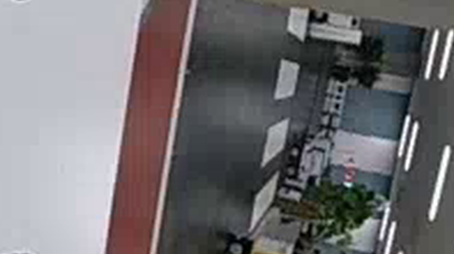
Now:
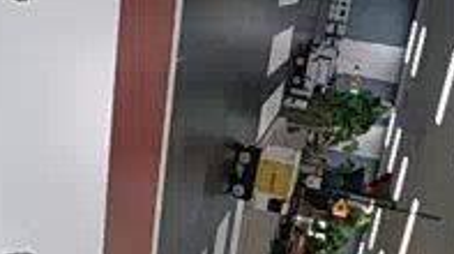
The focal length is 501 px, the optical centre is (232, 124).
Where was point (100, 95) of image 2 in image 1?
[98, 225]
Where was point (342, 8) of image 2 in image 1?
[336, 101]
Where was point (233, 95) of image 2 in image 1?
[227, 186]
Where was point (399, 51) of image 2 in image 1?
[393, 145]
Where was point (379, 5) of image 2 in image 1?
[372, 100]
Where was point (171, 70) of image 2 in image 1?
[167, 162]
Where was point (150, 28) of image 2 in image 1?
[149, 122]
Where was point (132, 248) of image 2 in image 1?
out of view
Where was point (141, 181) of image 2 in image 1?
out of view
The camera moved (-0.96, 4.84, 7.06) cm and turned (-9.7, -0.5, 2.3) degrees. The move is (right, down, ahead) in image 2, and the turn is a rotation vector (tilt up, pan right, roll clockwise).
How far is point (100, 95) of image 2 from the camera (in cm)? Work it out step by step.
Match in image 1: (98, 225)
Lens distortion: small
Without the rotation = (98, 225) rotated by (9.7, 0.5, -2.3) degrees = (108, 144)
Disparity in y = 144 − 95 = 49 px
Pixels from centre = 144 − 124 = 20 px
Depth = (focal length × move down − pixels from centre × move ahead) / disparity = (501 × 4.84 − 20 × 7.06) / 49 = (2424.84 − 141.2) / 49 = 2283.64 / 49 = 46.6 cm
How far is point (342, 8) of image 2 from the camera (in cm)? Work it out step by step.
Match in image 1: (336, 101)
Lens distortion: small
Without the rotation = (336, 101) rotated by (9.7, 0.5, -2.3) degrees = (340, 10)
Disparity in x = 340 − 342 = -2 px, too small to triangulate
Estimated depth ≈ 1395.2 cm
